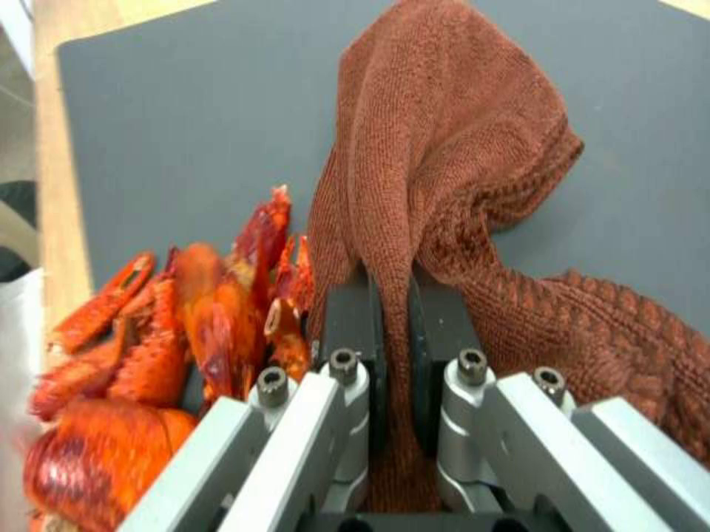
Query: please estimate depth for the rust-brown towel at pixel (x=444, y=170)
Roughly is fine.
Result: 14 cm
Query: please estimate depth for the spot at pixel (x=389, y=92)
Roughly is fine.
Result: 14 cm
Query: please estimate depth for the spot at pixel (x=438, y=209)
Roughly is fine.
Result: 14 cm
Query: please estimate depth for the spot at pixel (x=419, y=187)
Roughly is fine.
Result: 14 cm
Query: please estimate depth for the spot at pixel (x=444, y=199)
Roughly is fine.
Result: 14 cm
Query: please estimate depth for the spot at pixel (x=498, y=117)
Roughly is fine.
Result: 16 cm
